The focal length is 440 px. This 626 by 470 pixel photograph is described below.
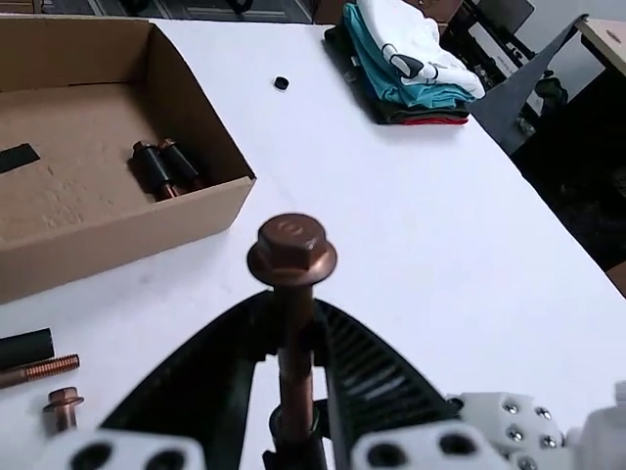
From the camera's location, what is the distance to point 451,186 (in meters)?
0.55

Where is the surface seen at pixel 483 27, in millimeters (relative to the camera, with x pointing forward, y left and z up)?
(2946, -1133, 1369)

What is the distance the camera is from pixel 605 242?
2.12 meters

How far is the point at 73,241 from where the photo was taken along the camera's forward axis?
25.8 cm

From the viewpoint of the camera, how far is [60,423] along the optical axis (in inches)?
9.65

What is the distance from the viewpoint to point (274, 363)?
327mm

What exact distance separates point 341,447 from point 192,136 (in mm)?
348

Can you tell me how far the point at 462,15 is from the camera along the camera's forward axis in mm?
3045

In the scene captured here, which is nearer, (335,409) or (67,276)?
(335,409)

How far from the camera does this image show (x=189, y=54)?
48.2 cm

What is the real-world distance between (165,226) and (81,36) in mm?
180

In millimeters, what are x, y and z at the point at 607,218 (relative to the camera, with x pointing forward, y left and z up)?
(2109, -1403, 73)

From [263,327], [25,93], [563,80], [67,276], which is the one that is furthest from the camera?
[563,80]

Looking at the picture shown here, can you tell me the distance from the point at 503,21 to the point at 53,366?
3332mm

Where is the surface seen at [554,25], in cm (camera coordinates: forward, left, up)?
(268.1, -146.1, 126.2)

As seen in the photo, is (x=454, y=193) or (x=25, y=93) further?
(x=454, y=193)

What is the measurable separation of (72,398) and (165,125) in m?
0.24

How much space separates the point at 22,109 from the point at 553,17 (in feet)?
10.20

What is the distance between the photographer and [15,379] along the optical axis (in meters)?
0.25

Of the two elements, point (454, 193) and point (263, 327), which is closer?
point (263, 327)

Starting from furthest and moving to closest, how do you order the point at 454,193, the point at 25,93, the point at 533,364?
the point at 454,193
the point at 533,364
the point at 25,93

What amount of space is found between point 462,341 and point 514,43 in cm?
301.3

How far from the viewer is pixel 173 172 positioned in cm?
36.8
